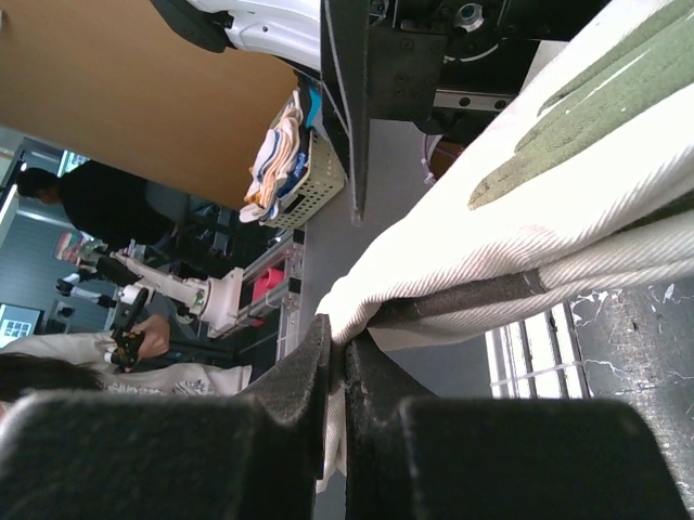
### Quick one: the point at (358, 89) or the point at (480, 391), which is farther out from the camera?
the point at (480, 391)

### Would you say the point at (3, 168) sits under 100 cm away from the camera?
no

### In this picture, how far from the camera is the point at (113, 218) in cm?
approx. 242.3 cm

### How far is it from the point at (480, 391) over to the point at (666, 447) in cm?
approx. 16.5 cm

